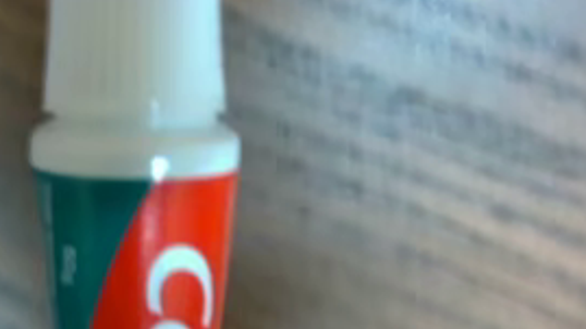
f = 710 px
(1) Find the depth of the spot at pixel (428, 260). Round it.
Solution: about 10 centimeters
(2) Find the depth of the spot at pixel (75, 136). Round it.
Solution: about 7 centimeters
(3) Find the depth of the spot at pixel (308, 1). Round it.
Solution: about 9 centimeters
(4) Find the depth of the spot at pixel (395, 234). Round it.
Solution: about 10 centimeters
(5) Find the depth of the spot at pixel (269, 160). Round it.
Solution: about 10 centimeters
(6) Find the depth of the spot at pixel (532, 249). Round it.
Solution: about 11 centimeters
